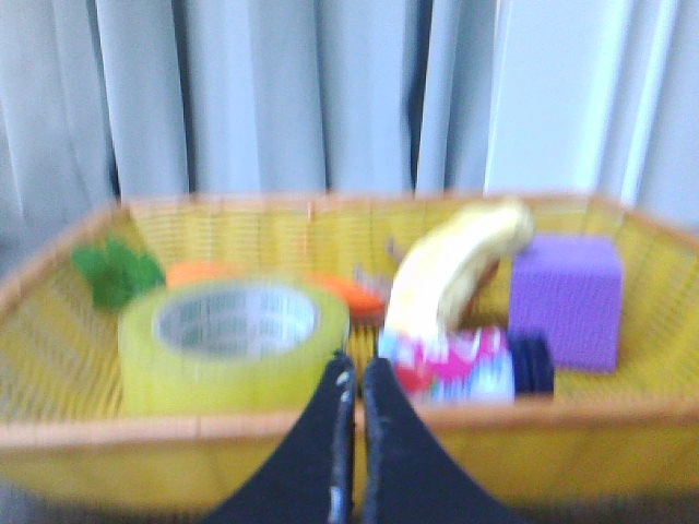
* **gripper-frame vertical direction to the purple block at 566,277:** down
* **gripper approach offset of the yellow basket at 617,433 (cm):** 5.3
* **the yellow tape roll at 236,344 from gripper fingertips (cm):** 21.1
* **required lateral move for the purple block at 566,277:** right
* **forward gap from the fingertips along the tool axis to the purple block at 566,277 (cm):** 18.1
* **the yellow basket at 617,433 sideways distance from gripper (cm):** right by 9.2
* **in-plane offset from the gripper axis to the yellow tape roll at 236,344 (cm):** left by 6.7, down by 9.1
